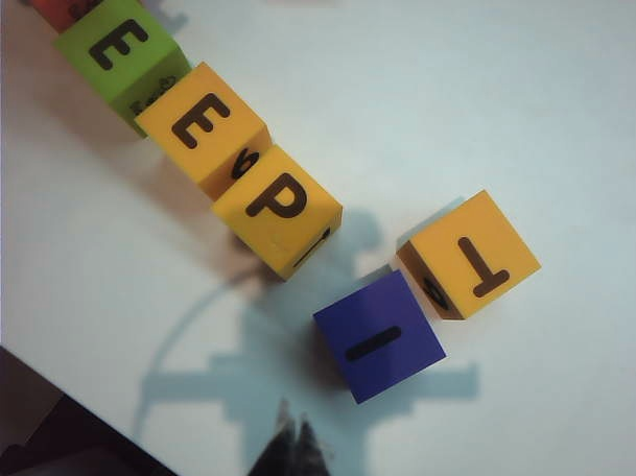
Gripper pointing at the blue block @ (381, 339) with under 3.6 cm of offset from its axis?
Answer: No.
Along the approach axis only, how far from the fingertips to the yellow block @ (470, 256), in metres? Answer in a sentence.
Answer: Counting only the direction the gripper points, the yellow block @ (470, 256) is ahead of the jaw tips by 0.149 m.
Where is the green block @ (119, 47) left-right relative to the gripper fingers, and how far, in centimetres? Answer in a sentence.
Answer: Relative to the jaws, the side-to-side position of the green block @ (119, 47) is 11.5 cm left.
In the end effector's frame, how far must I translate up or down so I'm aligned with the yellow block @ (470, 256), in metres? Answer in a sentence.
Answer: The up/down move of the end effector in its own frame that lines it up with the yellow block @ (470, 256) is 0.051 m down.
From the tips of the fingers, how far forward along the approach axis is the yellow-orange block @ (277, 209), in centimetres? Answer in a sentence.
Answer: The forward offset of the yellow-orange block @ (277, 209) from the gripper's fingertips along the gripper's axis is 16.1 cm.
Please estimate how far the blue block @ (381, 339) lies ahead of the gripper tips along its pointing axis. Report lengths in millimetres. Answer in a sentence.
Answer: Depth-wise, along the approach, the blue block @ (381, 339) lies in front of the fingers by 119 mm.
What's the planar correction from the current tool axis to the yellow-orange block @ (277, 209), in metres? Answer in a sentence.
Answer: To center the yellow-orange block @ (277, 209) on the tool axis, the gripper moves 0.028 m left and 0.031 m down.
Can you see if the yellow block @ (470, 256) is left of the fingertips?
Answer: No.
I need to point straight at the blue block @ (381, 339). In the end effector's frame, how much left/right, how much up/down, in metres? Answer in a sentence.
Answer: To center the blue block @ (381, 339) on the tool axis, the gripper moves 0.027 m right and 0.083 m down.
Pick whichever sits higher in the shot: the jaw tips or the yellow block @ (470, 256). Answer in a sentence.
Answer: The yellow block @ (470, 256) is higher in the shot.
